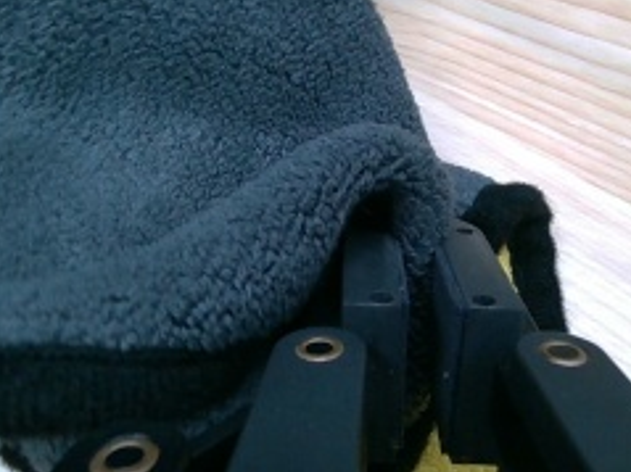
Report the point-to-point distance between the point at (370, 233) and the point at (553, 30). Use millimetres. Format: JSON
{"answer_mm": 101}

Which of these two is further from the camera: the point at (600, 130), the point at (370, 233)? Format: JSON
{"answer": "point at (600, 130)"}

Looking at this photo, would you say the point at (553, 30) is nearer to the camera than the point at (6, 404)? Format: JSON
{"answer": false}

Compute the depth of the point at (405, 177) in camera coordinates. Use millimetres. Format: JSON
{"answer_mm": 92}

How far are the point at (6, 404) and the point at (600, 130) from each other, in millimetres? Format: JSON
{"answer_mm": 137}

